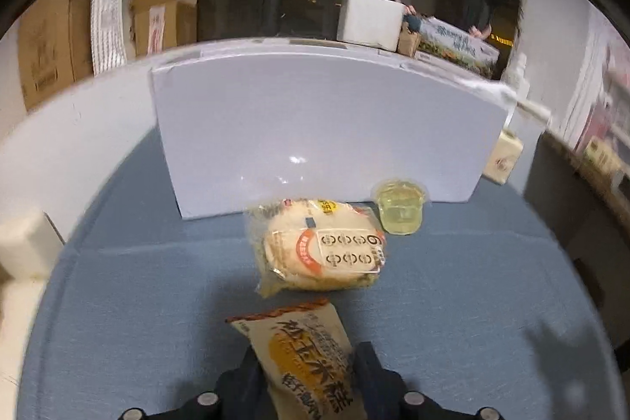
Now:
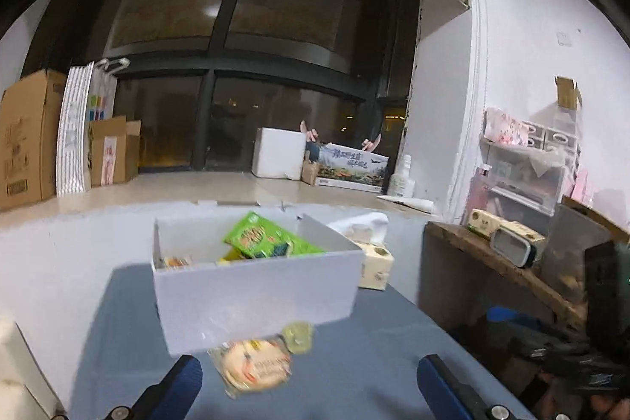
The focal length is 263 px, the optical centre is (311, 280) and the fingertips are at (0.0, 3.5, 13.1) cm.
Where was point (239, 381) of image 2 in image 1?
[288, 268]
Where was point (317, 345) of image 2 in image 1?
[426, 229]
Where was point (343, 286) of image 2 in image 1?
[473, 152]
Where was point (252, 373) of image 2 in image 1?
[315, 255]
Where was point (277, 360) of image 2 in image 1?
[364, 238]
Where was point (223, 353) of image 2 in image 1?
[268, 214]
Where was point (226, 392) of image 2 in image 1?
[259, 285]
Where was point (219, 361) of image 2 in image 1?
[259, 228]
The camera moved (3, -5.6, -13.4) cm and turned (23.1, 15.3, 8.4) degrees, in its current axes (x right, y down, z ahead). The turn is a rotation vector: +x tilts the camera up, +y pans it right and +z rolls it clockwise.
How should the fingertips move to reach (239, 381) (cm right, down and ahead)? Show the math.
Match in image 1: (288, 268)
Lens distortion: too large to triangulate
Depth ≈ 26.2 cm
Right of the camera ≈ -7.7 cm
Down from the camera ≈ 10.9 cm
Offset = (right, down, depth) − fingertips = (-7.7, 10.9, 26.2) − (0.0, 3.5, 13.1) = (-7.7, 7.4, 13.1) cm
Between the fingers? no
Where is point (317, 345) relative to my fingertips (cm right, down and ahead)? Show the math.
Match in image 1: (426, 229)
Lens distortion: too large to triangulate
Depth ≈ 35.9 cm
Right of the camera = (x − centre x) × depth / focal length = (317 − 311) × 35.9 / 263 = 0.8 cm
Down from the camera = (y − centre y) × depth / focal length = (345 − 280) × 35.9 / 263 = 8.9 cm
Offset = (right, down, depth) − fingertips = (0.8, 8.9, 35.9) − (0.0, 3.5, 13.1) = (0.8, 5.4, 22.8) cm
Between the fingers? no
